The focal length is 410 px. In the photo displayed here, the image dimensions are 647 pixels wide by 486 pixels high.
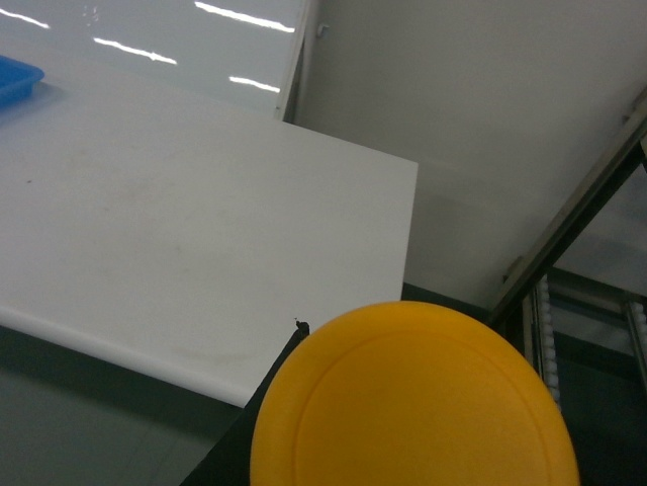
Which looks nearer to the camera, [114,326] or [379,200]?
[114,326]

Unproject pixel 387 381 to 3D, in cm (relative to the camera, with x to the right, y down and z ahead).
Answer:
(1.1, 2.4, 7.5)

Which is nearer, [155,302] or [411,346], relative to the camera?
[411,346]

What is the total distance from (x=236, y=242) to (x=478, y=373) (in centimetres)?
42.8

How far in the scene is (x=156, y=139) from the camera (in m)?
0.597

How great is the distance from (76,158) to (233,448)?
0.583 meters

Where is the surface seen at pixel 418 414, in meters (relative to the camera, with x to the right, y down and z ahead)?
(0.016, 0.029, 0.072)

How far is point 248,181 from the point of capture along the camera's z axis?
568mm

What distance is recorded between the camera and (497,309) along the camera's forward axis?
1.082 m

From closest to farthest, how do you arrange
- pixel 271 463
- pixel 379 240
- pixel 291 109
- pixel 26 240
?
pixel 271 463 → pixel 26 240 → pixel 379 240 → pixel 291 109

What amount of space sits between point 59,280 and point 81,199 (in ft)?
0.420

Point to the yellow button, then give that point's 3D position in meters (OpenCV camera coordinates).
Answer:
(414, 400), at (0.016, 0.027, 0.073)

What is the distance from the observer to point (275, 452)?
63mm

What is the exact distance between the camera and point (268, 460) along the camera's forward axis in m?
0.061

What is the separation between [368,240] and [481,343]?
0.452 m

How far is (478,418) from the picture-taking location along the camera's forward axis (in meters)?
0.069

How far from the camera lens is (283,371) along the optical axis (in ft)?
0.257

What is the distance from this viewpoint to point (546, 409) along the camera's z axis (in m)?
0.070
